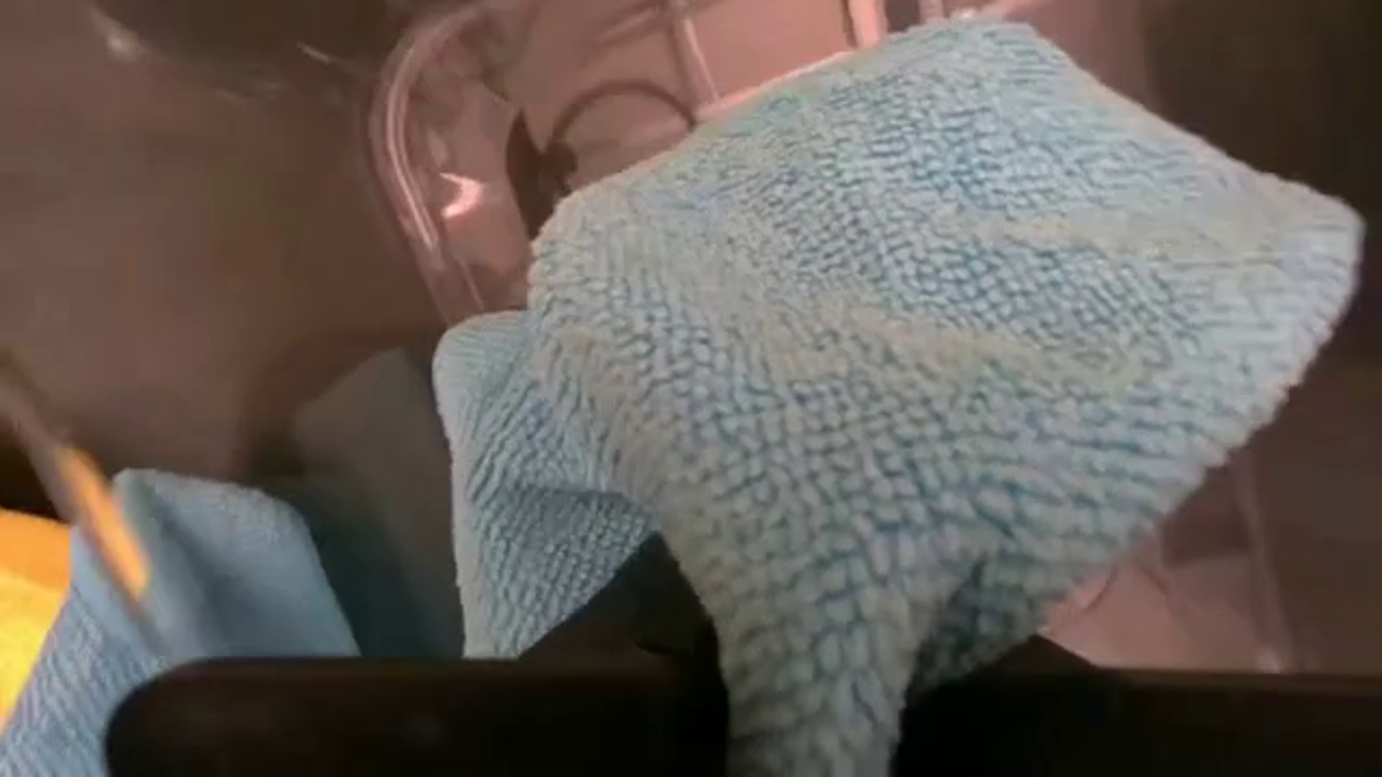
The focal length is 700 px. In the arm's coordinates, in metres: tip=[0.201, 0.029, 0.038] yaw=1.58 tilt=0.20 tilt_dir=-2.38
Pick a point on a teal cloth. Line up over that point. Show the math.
Teal cloth: at (914, 331)
Going straight down, the gripper lands at: (762, 511)
Offset right in the image ≈ 0.016 m
Offset up in the image ≈ 0.032 m
Image right, in the arm's axes = (cos(yaw), sin(yaw)) = (cos(1.58), sin(1.58)) = (-0.009, 1.000)
Image up, in the arm's axes = (-sin(yaw), cos(yaw)) = (-1.000, -0.009)
Move = offset right * image right + offset up * image up = 0.016 * (-0.009, 1.000) + 0.032 * (-1.000, -0.009) = (-0.032, 0.016) m
New position = tip + move = (0.201, 0.029) + (-0.032, 0.016) = (0.169, 0.045) m
Distance to move = sqrt((-0.032)^2 + 0.016^2) = 0.036 m
Already lined up (within 0.02 m)? 0.036 >= 0.02, so no
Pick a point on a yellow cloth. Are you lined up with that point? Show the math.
Yellow cloth: at (31, 536)
Going straight down, the gripper lands at: (762, 511)
Offset right in the image ≈ -0.182 m
Offset up in the image ≈ -0.031 m
Image right, in the arm's axes = (cos(yaw), sin(yaw)) = (cos(1.58), sin(1.58)) = (-0.009, 1.000)
Image up, in the arm's axes = (-sin(yaw), cos(yaw)) = (-1.000, -0.009)
Move = offset right * image right + offset up * image up = -0.182 * (-0.009, 1.000) + (-0.031) * (-1.000, -0.009) = (0.033, -0.182) m
New position = tip + move = (0.201, 0.029) + (0.033, -0.182) = (0.234, -0.153) m
Distance to move = sqrt(0.033^2 + (-0.182)^2) = 0.185 m
Lined up (within 0.02 m)? 0.185 >= 0.02, so no
